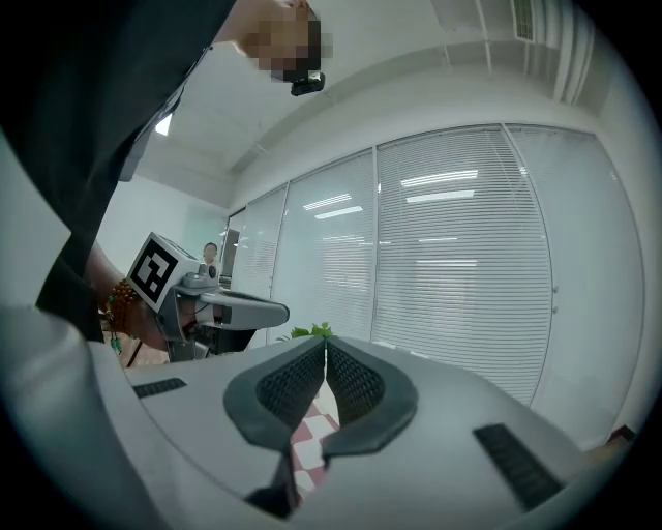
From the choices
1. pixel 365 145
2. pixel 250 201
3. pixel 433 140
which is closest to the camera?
pixel 433 140

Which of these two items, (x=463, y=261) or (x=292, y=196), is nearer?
(x=463, y=261)

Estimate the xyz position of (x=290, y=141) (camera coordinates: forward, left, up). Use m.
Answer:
(2.072, 0.619, 1.888)

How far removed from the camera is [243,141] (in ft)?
7.102

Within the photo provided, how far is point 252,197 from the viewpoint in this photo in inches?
91.69

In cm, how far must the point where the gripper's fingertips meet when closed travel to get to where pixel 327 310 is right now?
110.9

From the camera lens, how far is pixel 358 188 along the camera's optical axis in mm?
1218

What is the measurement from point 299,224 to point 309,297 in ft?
2.430

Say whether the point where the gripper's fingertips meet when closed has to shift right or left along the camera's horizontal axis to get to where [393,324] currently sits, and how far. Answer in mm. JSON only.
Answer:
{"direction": "right", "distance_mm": 398}

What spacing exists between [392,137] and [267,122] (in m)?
1.934

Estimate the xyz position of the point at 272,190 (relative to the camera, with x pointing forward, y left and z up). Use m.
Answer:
(1.997, 0.791, 0.974)

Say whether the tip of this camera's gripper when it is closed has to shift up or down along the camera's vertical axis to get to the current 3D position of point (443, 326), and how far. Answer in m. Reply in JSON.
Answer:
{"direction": "down", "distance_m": 0.308}

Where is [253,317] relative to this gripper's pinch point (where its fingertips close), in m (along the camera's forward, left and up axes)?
(0.045, 0.073, -0.007)

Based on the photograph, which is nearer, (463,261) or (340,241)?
(463,261)

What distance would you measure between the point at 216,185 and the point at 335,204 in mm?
3071

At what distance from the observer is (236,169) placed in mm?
2981

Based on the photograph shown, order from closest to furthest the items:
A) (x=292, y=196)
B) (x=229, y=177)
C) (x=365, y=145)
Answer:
(x=365, y=145) < (x=292, y=196) < (x=229, y=177)

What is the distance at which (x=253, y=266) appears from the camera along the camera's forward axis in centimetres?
189.6

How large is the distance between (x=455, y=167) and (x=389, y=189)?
50.1 cm

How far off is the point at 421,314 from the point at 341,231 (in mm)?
819

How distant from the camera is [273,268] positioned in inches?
64.32

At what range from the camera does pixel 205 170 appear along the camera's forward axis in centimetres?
248.1

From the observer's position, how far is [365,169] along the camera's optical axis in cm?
121.4

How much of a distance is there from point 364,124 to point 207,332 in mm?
1961

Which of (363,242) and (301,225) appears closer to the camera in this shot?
(363,242)

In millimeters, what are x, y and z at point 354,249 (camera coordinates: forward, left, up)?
(1136, -183, 81)

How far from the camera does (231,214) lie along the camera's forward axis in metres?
2.878
